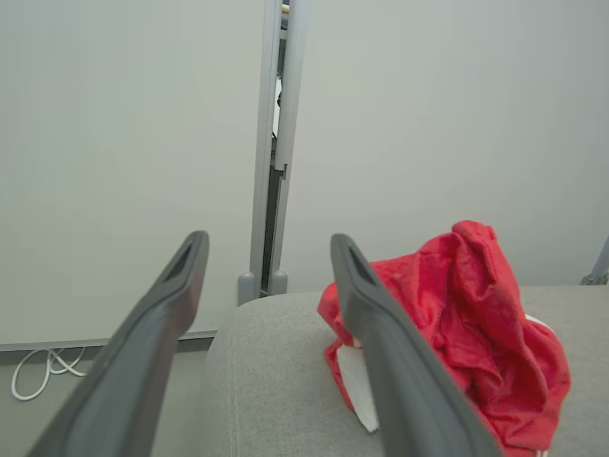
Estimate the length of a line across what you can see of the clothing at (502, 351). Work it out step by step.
Actual size ≈ 16.0 cm
Opposite edges: (427, 242), (556, 428)
Size in the image = √((556 − 427)² + (428 − 242)²) = 226 px
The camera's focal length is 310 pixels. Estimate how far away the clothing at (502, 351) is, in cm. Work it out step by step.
Depth = focal length × actual size / size in the image = 310 × 16.0 / 226 = 21.9 cm
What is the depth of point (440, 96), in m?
0.653
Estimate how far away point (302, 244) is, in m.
0.738
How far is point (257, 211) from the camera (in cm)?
68.5
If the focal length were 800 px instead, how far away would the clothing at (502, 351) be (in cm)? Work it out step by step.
Depth = focal length × actual size / size in the image = 800 × 16.0 / 226 = 56.6 cm
